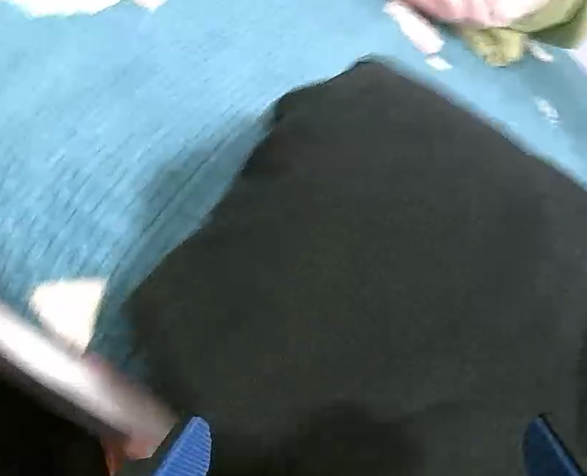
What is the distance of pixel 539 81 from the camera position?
629 millimetres

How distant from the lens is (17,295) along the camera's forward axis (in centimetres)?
16.1

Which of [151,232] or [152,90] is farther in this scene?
[152,90]

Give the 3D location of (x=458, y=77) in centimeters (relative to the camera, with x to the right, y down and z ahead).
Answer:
(17.6, -18.5, 45.0)

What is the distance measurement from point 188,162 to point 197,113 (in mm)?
40

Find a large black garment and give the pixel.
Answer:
(403, 296)

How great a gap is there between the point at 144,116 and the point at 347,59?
0.20 meters

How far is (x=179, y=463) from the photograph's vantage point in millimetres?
92

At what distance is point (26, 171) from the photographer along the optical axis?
7.47 inches

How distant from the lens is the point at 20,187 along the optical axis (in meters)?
0.18

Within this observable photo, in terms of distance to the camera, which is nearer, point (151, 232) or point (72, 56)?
point (151, 232)

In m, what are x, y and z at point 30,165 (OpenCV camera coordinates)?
(-0.133, -0.040, 0.192)

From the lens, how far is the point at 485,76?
0.50m

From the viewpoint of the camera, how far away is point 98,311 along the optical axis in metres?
0.17

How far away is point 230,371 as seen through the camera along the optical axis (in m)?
0.14

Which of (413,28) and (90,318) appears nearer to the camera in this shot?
(90,318)

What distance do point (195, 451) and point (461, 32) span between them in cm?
62.0

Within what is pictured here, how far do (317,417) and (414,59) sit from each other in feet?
1.29
